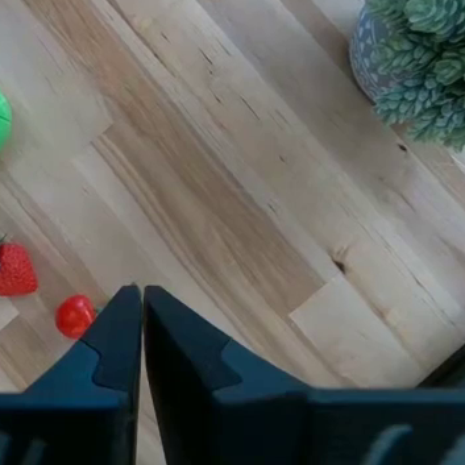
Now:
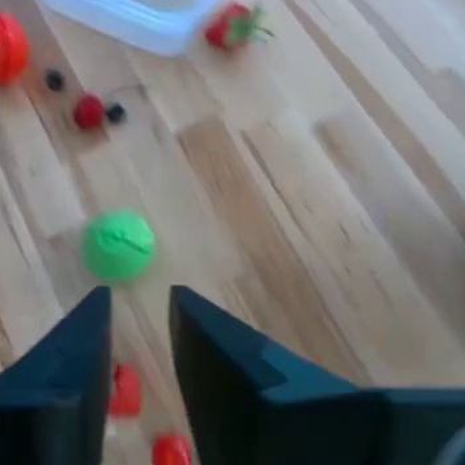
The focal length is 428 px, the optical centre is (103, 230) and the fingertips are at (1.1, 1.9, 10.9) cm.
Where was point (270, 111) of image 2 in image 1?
out of view
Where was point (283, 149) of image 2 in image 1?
out of view
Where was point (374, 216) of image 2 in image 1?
[231, 34]
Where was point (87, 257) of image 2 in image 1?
out of view
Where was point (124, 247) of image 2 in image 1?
out of view
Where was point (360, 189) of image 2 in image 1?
[213, 7]
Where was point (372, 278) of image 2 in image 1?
[238, 99]
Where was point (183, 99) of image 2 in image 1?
out of view
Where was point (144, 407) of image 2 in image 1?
[41, 280]
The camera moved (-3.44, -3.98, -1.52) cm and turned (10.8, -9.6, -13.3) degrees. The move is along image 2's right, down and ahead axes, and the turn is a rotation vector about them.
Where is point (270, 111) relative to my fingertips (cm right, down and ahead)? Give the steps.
Match in image 1: out of view, so can't triangulate
Estimated depth ≈ 32.6 cm
Right of the camera = (x - centre x) × depth / focal length = (270 - 103) × 32.6 / 428 = 12.7 cm
Down from the camera = (y - centre y) × depth / focal length = (111 - 230) × 32.6 / 428 = -9.1 cm
From the fingertips = (right, down, depth) - fingertips = (12.7, -9.1, 32.6) - (1.1, 1.9, 10.9) = (11.6, -11.0, 21.7) cm
Between the fingers? no
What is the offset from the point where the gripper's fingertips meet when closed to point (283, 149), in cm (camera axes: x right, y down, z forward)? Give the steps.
Match in image 1: out of view, so can't triangulate
Estimated depth ≈ 31.6 cm
Right of the camera = (x - centre x) × depth / focal length = (283 - 103) × 31.6 / 428 = 13.3 cm
Down from the camera = (y - centre y) × depth / focal length = (149 - 230) × 31.6 / 428 = -6.0 cm
From the fingertips = (right, down, depth) - fingertips = (13.3, -6.0, 31.6) - (1.1, 1.9, 10.9) = (12.2, -7.9, 20.7) cm
Between the fingers? no
